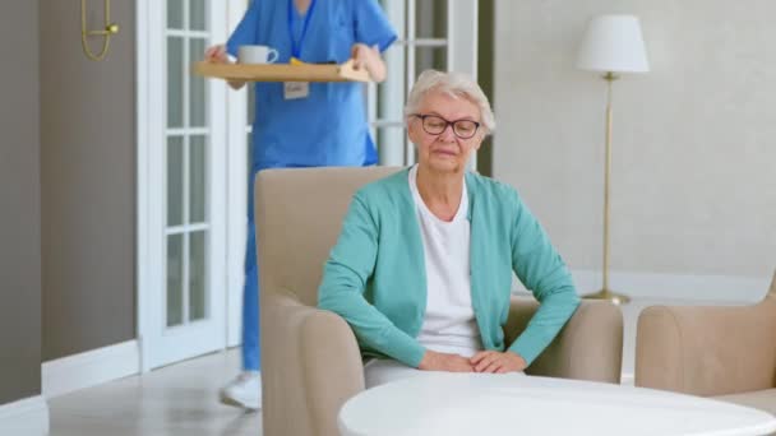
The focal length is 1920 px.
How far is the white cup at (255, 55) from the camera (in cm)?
563.1
